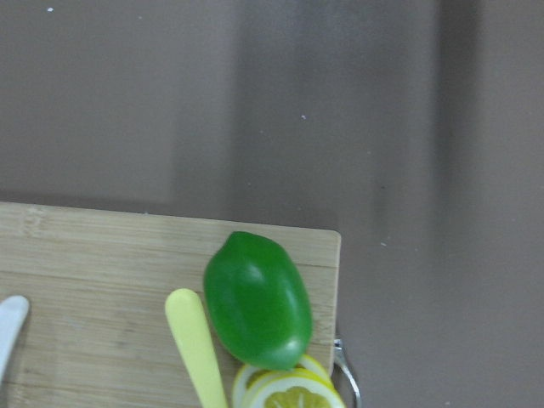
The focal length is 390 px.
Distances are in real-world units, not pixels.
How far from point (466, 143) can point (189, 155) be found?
0.557 feet

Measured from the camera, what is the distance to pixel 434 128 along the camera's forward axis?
238 mm

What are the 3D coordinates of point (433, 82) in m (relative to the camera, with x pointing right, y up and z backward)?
(0.098, 0.073, -0.239)

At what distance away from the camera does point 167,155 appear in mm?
251

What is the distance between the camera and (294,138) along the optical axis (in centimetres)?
24.5

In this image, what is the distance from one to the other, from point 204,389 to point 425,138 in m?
0.20

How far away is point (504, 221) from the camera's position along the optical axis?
234mm

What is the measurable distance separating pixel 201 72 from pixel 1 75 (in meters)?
0.14

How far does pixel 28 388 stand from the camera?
238 millimetres

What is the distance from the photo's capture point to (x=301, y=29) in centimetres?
24.5

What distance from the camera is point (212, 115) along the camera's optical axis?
0.25 m

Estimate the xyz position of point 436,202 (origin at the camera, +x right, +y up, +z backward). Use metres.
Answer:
(0.099, 0.000, -0.238)

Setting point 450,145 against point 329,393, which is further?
point 450,145

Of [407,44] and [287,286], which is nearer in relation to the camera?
[287,286]

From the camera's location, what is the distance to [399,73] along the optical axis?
9.46 inches

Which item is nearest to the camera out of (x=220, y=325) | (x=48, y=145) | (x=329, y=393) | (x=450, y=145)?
(x=220, y=325)

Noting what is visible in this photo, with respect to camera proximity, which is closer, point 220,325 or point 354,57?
point 220,325

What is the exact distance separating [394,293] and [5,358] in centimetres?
23.0

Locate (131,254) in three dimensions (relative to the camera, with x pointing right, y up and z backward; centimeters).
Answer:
(-8.4, -3.1, -23.4)

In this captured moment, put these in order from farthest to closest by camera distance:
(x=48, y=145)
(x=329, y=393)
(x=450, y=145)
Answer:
1. (x=48, y=145)
2. (x=450, y=145)
3. (x=329, y=393)

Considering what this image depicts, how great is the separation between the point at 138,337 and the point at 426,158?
203 millimetres

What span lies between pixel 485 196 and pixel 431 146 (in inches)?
1.73

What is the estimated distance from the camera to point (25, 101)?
0.26 metres
